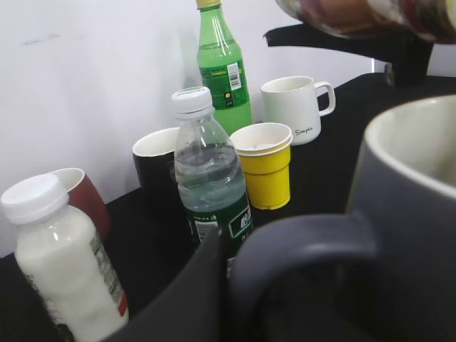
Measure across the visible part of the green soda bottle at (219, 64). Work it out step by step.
Actual span ≈ 5.9 cm
Opposite edges: (200, 70), (242, 59)
Span in pixels = √((242 − 200)² + (70 − 59)²) = 43 px
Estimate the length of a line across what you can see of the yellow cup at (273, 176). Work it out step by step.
Actual span ≈ 10.7 cm
Opposite edges: (257, 123), (283, 206)
Span in pixels = √((283 − 257)² + (206 − 123)²) = 87 px
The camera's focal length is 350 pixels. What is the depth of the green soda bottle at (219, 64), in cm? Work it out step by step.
Distance = focal length × actual span / span in pixels = 350 × 5.9 / 43 = 48.0 cm
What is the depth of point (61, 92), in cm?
43.1
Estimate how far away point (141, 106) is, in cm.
50.0
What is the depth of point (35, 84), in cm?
41.2
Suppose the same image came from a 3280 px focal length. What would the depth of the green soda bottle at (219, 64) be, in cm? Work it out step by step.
Distance = focal length × actual span / span in pixels = 3280 × 5.9 / 43 = 450.0 cm
